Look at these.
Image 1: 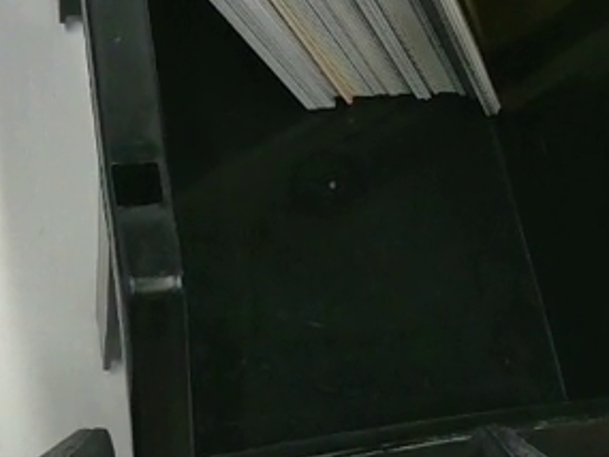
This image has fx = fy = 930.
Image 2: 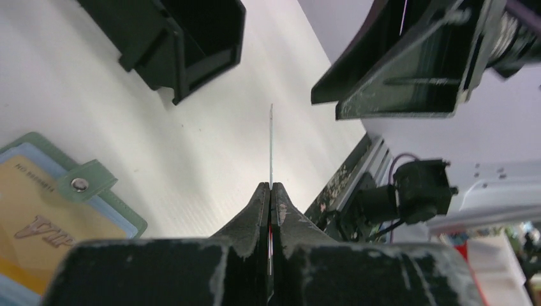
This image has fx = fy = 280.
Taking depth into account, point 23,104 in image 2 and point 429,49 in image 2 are 28 cm apart.
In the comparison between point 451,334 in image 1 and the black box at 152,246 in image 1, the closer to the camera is the black box at 152,246 in image 1.
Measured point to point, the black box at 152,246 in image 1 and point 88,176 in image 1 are 9 cm apart.
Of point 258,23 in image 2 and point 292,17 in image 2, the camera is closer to point 258,23 in image 2.
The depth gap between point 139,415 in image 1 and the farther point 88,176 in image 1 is 8 cm.
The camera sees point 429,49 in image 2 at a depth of 18 cm.
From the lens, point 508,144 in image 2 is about 61 cm away.
